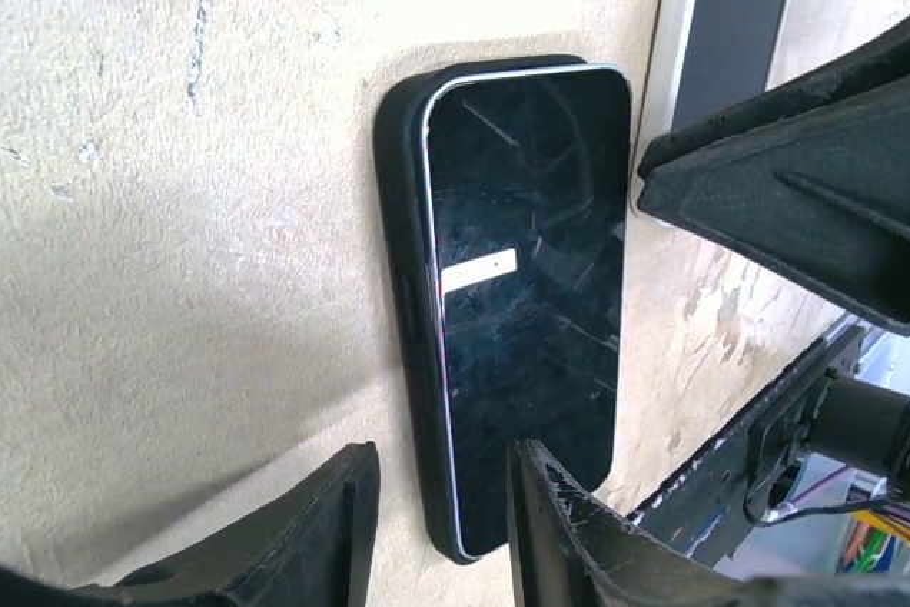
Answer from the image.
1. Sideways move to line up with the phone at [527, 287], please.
I'd say 0.022 m to the right.
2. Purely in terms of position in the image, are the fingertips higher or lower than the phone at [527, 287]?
In the image, the fingertips appear lower than the phone at [527, 287].
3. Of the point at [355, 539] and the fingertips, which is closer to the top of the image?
The fingertips are nearer the top of the image than the point at [355, 539].
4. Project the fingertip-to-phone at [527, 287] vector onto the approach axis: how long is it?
0.051 m or so.
